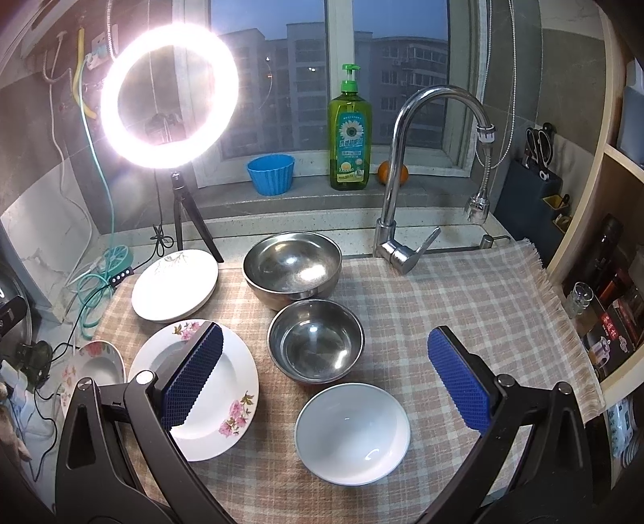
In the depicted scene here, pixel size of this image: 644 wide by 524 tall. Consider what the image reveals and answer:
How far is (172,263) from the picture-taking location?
0.445 meters

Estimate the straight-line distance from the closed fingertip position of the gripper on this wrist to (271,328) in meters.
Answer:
0.171

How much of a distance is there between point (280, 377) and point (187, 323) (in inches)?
6.16

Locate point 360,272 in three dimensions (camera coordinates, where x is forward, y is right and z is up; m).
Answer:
(0.433, 0.067, -0.028)

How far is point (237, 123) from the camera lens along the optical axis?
536 millimetres

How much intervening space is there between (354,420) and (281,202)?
0.454 metres

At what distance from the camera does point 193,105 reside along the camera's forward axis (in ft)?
1.316

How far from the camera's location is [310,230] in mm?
584

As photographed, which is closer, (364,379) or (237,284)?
(364,379)

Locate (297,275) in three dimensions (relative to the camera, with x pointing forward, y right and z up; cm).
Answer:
(38.8, -3.9, -3.0)

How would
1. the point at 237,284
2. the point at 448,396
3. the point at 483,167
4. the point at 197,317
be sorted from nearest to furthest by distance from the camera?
the point at 448,396, the point at 197,317, the point at 237,284, the point at 483,167

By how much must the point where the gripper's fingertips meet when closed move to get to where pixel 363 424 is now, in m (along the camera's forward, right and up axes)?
(0.089, 0.043, -0.141)

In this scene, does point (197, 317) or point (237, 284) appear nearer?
point (197, 317)

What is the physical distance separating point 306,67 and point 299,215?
0.367 m

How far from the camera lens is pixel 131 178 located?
0.459 m

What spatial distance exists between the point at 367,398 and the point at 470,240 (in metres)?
0.484

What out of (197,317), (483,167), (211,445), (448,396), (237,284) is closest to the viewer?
(211,445)

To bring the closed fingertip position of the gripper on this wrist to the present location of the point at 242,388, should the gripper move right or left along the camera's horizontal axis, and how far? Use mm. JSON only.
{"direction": "left", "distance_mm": 96}

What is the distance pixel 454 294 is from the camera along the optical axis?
38.4 centimetres

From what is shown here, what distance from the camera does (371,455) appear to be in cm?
18.2

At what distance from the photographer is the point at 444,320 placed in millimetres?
347

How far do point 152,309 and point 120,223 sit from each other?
366 mm

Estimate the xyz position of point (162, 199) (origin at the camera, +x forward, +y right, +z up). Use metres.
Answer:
(0.507, -0.390, 0.140)

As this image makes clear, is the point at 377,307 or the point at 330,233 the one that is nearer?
the point at 377,307

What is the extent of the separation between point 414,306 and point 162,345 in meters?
0.391

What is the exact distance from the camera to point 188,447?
200mm

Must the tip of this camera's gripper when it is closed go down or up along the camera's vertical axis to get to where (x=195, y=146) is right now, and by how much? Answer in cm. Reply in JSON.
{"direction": "up", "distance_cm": 22.4}
